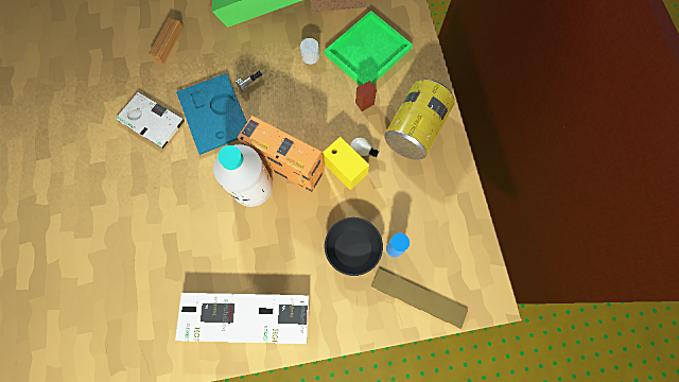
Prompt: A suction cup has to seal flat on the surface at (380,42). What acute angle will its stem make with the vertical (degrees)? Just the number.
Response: 0

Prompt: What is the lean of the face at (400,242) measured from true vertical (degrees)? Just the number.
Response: 90

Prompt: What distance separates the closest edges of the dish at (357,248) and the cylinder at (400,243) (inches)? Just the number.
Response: 0.3

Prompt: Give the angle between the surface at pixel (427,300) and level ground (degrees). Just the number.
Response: 0

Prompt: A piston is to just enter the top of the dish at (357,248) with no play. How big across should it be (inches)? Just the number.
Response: 3.2

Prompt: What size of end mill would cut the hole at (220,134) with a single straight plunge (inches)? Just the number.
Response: 0.6

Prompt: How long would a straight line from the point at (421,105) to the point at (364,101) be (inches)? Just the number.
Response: 3.8

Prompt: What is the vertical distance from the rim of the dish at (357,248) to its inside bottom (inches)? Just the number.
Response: 1.0

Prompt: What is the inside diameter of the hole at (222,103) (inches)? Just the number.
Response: 1.7

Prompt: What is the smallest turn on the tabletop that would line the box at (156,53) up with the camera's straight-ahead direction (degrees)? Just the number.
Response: 19

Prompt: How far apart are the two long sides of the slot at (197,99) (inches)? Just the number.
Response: 0.6

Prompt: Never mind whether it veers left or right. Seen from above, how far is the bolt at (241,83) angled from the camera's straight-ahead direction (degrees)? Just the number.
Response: 53

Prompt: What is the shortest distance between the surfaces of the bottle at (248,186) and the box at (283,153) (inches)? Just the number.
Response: 0.2

